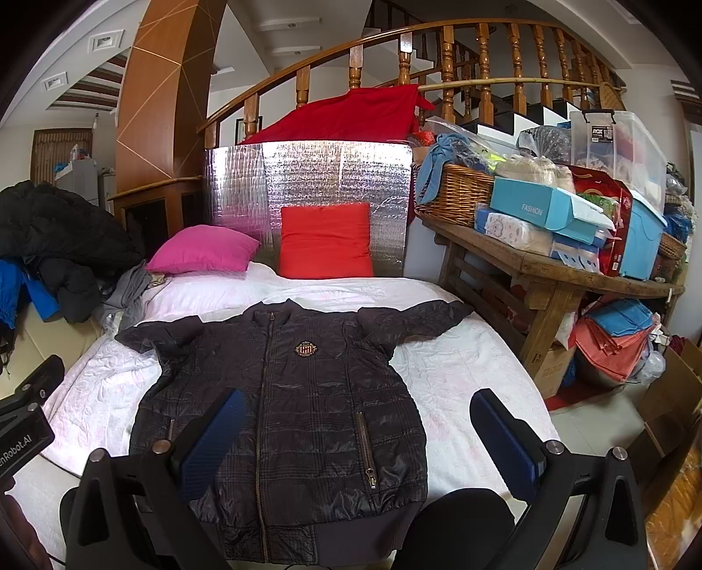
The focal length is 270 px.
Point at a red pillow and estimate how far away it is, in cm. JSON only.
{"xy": [325, 242], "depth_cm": 107.5}
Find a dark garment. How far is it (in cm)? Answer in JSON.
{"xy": [320, 479], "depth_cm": 30.7}
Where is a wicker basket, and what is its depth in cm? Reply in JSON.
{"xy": [464, 187], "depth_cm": 74.5}
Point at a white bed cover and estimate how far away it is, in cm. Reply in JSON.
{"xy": [428, 371], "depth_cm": 54.8}
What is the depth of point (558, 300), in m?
0.580
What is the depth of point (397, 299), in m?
0.859
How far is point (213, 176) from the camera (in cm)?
98.2
